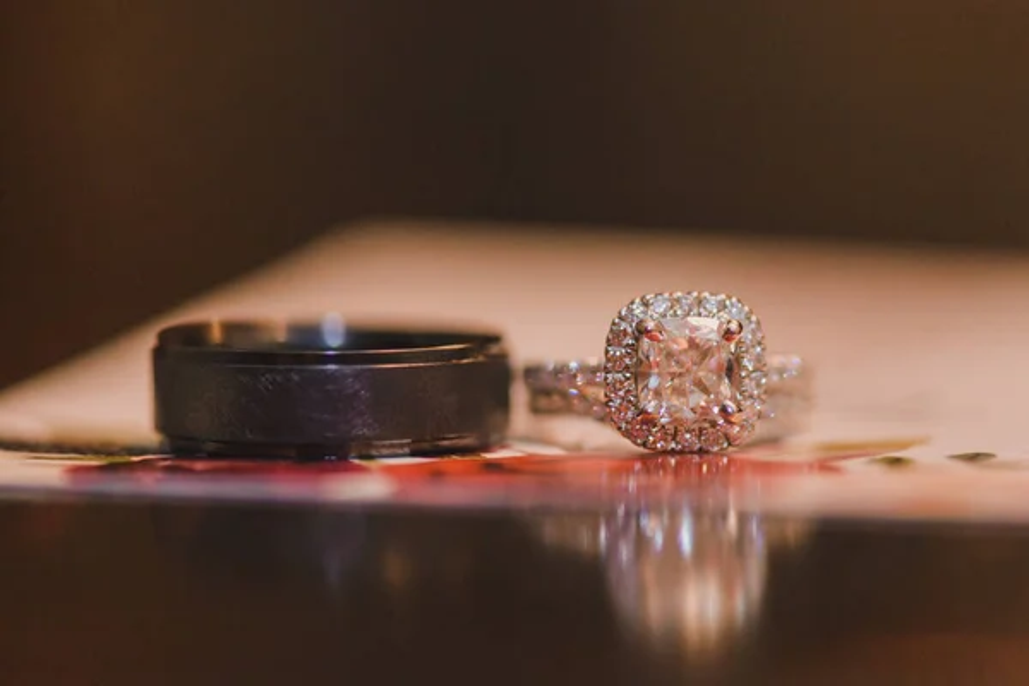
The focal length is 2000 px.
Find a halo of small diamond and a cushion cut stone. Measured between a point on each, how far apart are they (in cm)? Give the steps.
Halo of small diamond: at (626, 378), depth ≈ 12.5 cm
Cushion cut stone: at (686, 371), depth ≈ 12.4 cm
Gap across the image ≈ 0.4 cm
Depth gap = 12.5 - 12.4 = 0.1 cm
Straight-line distance = √(gap across the image² + depth gap²) = √(0.4² + 0.1²) = 0.4 cm
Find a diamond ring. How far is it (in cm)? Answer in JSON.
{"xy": [679, 378], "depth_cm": 12.4}
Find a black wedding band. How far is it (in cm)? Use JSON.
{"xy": [328, 391], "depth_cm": 12.1}
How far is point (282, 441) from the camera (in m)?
0.122
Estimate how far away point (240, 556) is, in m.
0.104
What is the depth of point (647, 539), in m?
0.105
